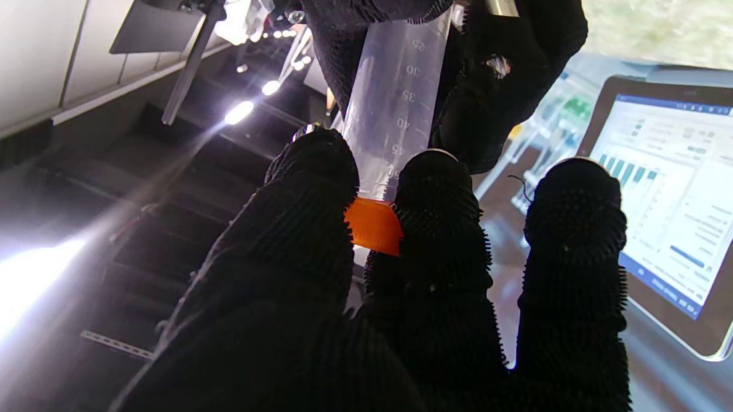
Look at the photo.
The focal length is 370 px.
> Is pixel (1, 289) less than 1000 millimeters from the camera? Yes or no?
no
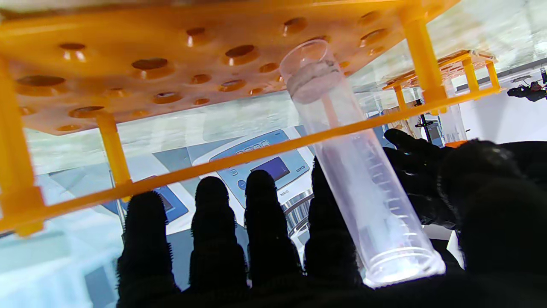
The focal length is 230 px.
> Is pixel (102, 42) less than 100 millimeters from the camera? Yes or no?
yes
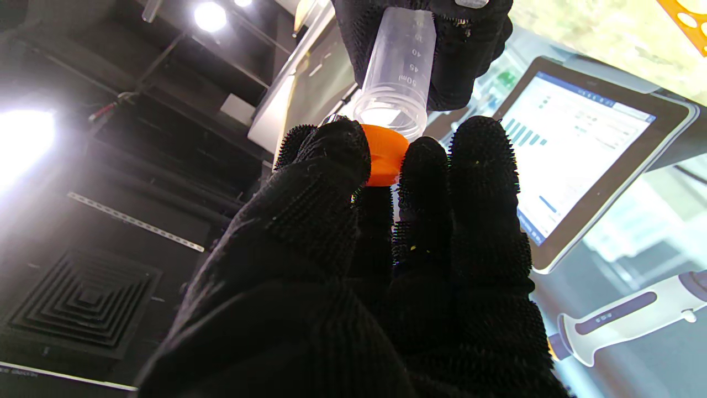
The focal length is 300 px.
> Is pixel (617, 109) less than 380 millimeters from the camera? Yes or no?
no
